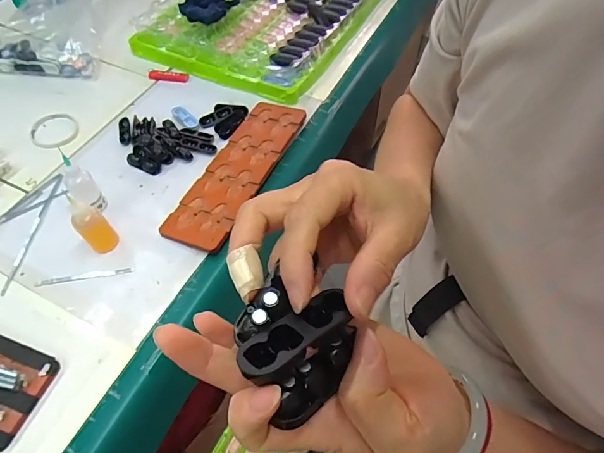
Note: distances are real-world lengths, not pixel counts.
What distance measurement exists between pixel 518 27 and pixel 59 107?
32.67 inches

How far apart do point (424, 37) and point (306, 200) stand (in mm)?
1475

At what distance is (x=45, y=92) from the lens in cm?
80.4

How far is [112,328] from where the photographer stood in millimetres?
523

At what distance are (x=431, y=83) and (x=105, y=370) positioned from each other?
0.478 metres

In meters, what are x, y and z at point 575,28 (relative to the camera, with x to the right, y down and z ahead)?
(0.132, -0.096, 0.199)

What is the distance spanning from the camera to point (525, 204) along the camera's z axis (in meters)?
0.236

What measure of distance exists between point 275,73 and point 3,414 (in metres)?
0.656

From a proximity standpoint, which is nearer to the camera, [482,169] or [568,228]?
[568,228]

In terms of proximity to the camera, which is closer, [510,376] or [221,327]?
[221,327]

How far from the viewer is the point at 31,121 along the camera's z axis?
0.790 meters

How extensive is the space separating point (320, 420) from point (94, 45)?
934 mm

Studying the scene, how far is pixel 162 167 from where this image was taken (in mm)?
683

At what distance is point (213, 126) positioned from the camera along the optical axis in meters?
0.737

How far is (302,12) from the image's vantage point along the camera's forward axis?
902 mm

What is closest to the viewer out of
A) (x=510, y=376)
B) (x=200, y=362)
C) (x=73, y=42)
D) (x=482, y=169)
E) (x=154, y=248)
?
(x=200, y=362)

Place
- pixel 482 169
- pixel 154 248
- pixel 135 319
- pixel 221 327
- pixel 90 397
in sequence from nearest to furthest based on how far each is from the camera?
pixel 221 327 → pixel 482 169 → pixel 90 397 → pixel 135 319 → pixel 154 248

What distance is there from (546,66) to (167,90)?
74.3 centimetres

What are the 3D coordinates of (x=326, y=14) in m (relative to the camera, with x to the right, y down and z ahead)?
(0.053, -0.470, 0.914)

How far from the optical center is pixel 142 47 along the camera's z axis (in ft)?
2.841

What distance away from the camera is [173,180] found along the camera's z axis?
68.1 centimetres

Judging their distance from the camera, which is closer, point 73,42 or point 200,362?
point 200,362

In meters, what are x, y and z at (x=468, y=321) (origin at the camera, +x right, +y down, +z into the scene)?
(0.140, 0.080, 0.346)
